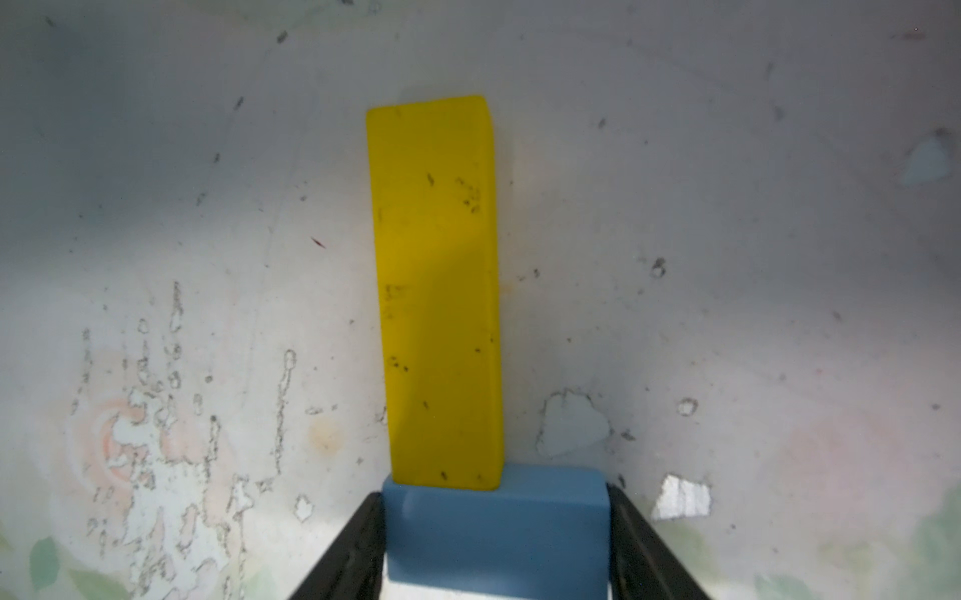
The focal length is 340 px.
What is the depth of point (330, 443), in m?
0.108
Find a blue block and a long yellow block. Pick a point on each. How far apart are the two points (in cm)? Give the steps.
Blue block: at (518, 540), depth ≈ 8.4 cm
Long yellow block: at (455, 432), depth ≈ 8.4 cm
Gap in the image plane ≈ 3.0 cm
Depth gap = 8.4 - 8.4 = 0.0 cm
Straight-line distance = sqrt(gap in the image plane^2 + depth gap^2) = sqrt(3.0^2 + 0.0^2) = 3.0 cm
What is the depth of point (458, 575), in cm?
8.7
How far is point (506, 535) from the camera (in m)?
0.084
